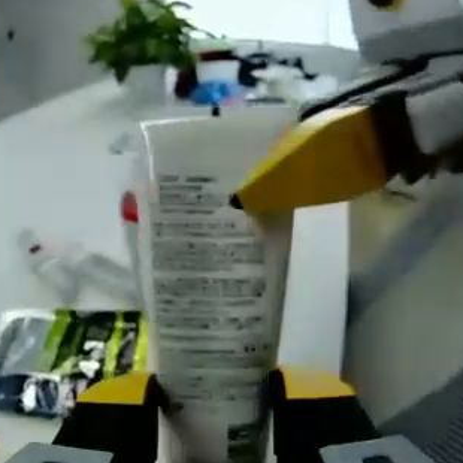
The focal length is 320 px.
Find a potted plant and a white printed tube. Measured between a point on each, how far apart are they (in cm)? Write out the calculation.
Potted plant: pixel (147, 41), depth ≈ 72.9 cm
White printed tube: pixel (212, 260), depth ≈ 9.3 cm
Difference across the image ≈ 55.5 cm
Depth difference = 72.9 − 9.3 = 63.6 cm
Straight-line distance = √(difference across the image² + depth difference²) = √(55.5² + 63.6²) = 84.4 cm
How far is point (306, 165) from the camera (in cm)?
8.2
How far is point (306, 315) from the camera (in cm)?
27.0
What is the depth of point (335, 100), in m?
0.124
